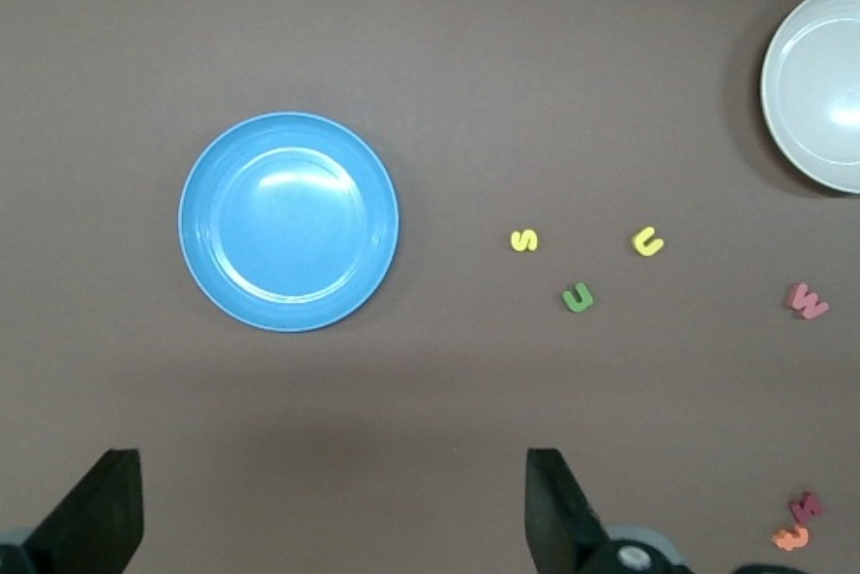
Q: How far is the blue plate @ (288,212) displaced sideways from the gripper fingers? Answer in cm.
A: Left: 7.2 cm.
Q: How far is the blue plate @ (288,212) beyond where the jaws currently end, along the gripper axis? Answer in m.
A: 0.443 m.
